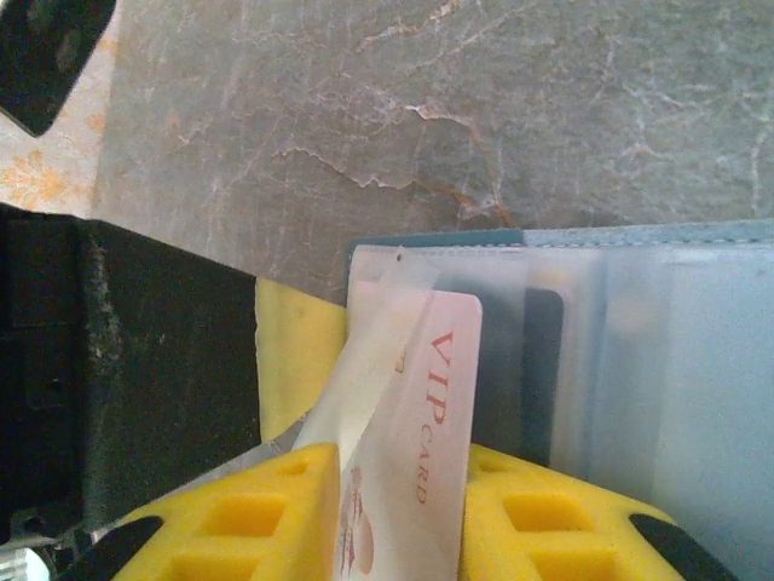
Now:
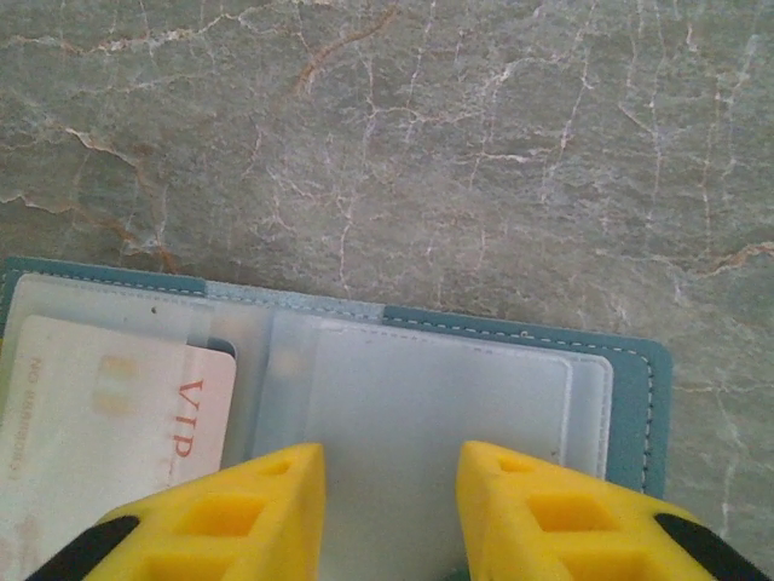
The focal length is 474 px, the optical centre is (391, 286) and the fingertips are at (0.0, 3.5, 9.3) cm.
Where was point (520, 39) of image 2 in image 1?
out of view
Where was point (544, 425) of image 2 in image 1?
out of view
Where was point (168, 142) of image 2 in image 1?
[501, 90]
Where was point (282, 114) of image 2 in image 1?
[642, 9]
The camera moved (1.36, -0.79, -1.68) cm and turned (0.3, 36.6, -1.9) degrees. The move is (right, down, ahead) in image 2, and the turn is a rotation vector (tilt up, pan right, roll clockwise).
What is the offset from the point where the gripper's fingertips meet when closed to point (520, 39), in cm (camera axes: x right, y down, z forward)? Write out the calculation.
In image 1: out of view, so can't triangulate
Depth ~ 10.4 cm
Right of the camera = (x - centre x) * depth / focal length = (520 - 391) * 10.4 / 474 = 2.8 cm
Down from the camera = (y - centre y) * depth / focal length = (39 - 286) * 10.4 / 474 = -5.4 cm
From the fingertips = (right, down, depth) - fingertips = (2.8, -5.4, 10.4) - (0.0, 3.5, 9.3) = (2.8, -8.9, 1.1) cm
Would closing now pinch that exact spot? no
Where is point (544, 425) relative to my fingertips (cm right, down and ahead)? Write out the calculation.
In image 1: out of view, so can't triangulate
Depth ~ 9.5 cm
Right of the camera = (x - centre x) * depth / focal length = (544 - 391) * 9.5 / 474 = 3.1 cm
Down from the camera = (y - centre y) * depth / focal length = (425 - 286) * 9.5 / 474 = 2.8 cm
From the fingertips = (right, down, depth) - fingertips = (3.1, 2.8, 9.5) - (0.0, 3.5, 9.3) = (3.1, -0.7, 0.2) cm
Would closing now pinch that exact spot? maybe
